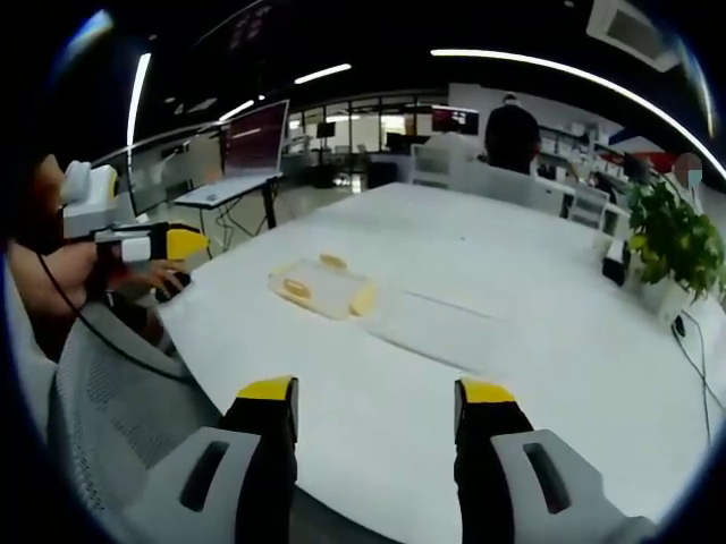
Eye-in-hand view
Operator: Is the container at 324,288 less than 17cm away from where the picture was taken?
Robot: no
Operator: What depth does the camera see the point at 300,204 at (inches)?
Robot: 150.6
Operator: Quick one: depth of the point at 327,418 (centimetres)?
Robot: 20.7
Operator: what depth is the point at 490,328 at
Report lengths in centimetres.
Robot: 30.8
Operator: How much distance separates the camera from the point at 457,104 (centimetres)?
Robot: 444.0
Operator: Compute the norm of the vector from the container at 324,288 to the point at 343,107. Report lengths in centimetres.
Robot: 601.9
